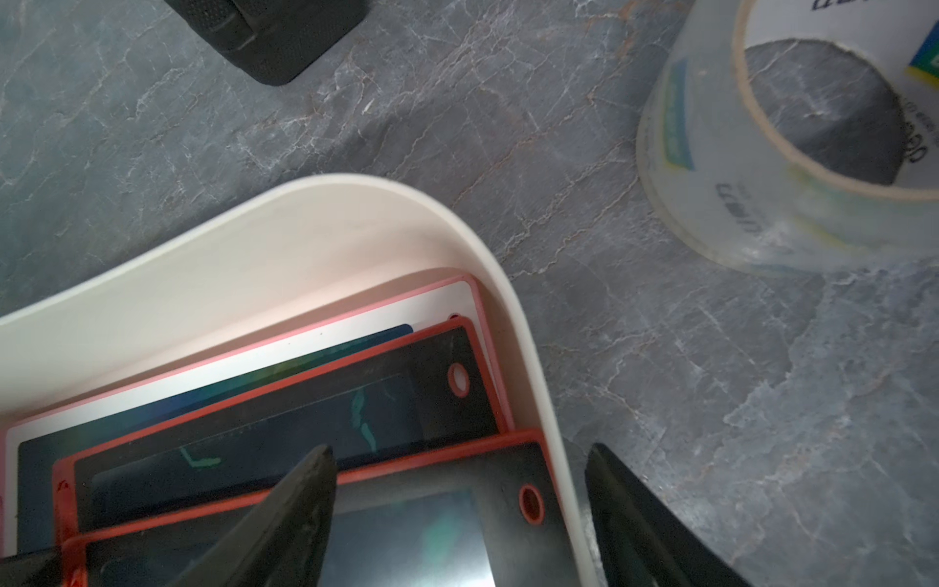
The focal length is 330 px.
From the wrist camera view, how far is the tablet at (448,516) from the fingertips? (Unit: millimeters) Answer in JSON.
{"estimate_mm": 31}

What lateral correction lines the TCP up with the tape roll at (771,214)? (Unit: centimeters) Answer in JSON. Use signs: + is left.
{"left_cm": -8.3}

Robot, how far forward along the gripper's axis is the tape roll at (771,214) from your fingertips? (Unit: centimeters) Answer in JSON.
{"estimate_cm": 2.6}

